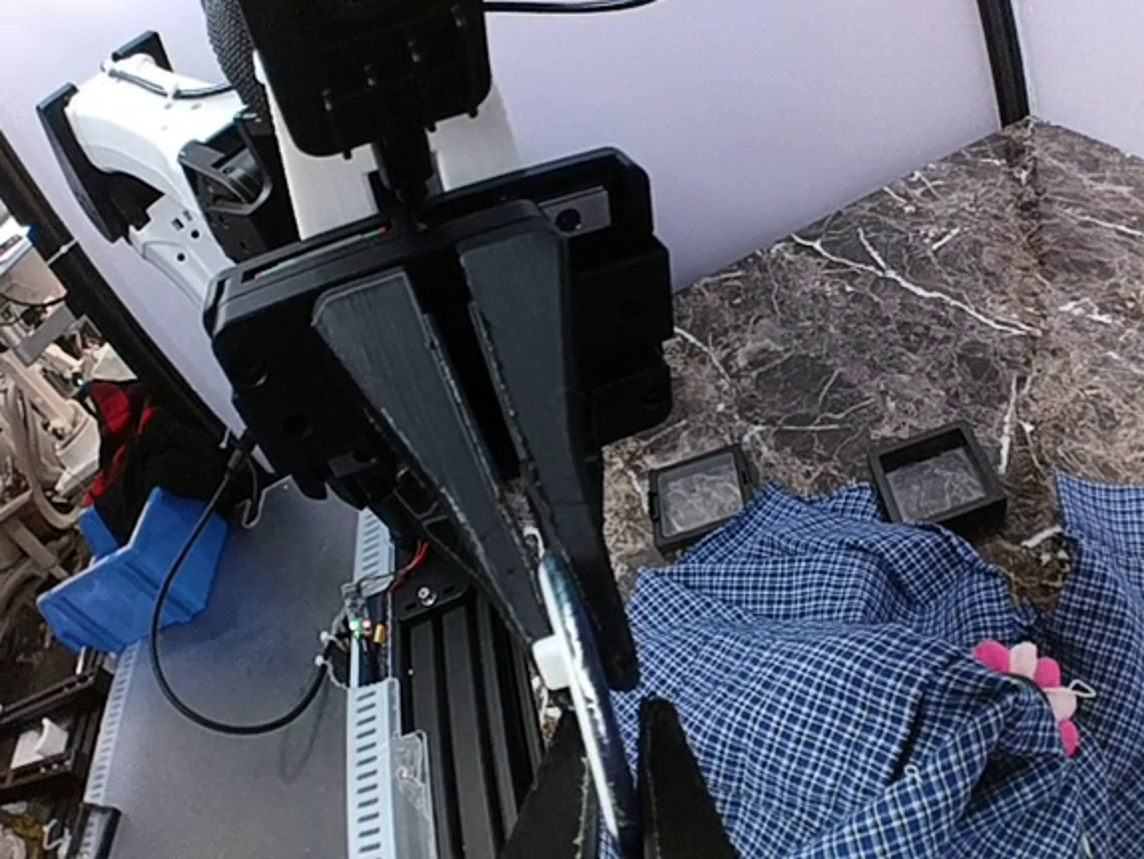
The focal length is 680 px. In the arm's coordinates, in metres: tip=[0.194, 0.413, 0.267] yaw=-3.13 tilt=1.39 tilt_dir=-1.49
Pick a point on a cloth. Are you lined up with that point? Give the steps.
Cloth: pixel (808, 640)
Where the gripper would land, going straight down: (622, 728)
Gap right in the picture ≈ 0.021 m
Gap up in the picture ≈ 0.090 m
Picture right, in the arm's axes = (cos(yaw), sin(yaw)) = (cos(-3.13), sin(-3.13)) = (-1.000, -0.012)
Picture up, in the arm's axes = (-sin(yaw), cos(yaw)) = (0.012, -1.000)
Move = gap right × picture right + gap up × picture up = 0.021 × (-1.000, -0.012) + 0.090 × (0.012, -1.000) = (-0.020, -0.090) m
Target = tip + move = (0.194, 0.413) + (-0.020, -0.090) = (0.174, 0.323) m
Length of the move = √((-0.020)² + (-0.090)²) = 0.092 m
Lined up (within 0.02 m)? 0.092 ≥ 0.02, so no
